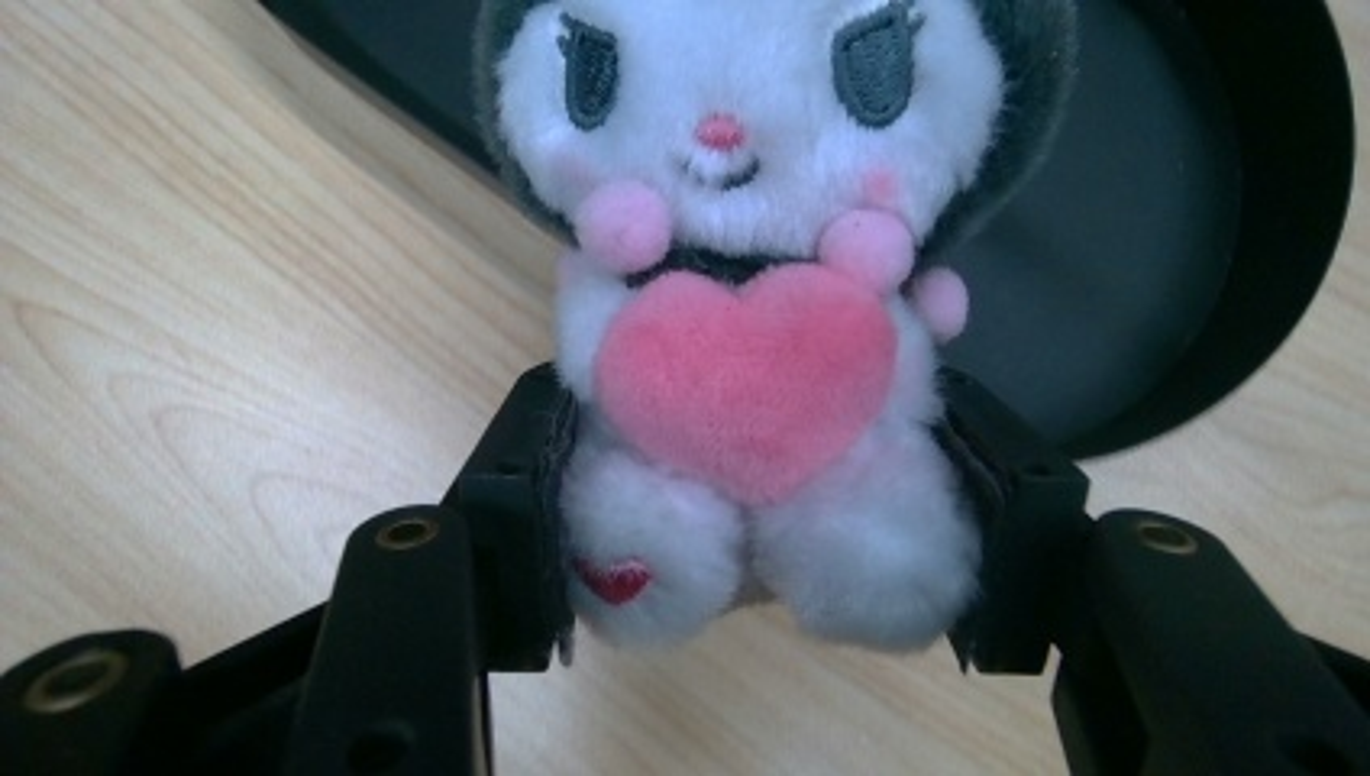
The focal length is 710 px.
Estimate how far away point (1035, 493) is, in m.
0.07
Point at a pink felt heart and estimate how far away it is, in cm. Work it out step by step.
Position in the image: (751, 347)
Edges: (595, 393), (892, 377)
Size in the image = √((892 - 595)² + (393 - 377)²) = 297 px
Actual size ≈ 2.7 cm
Depth = focal length · actual size / size in the image = 710 · 2.7 / 297 = 6.5 cm
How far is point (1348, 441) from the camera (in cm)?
18.0
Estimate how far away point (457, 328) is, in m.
0.18
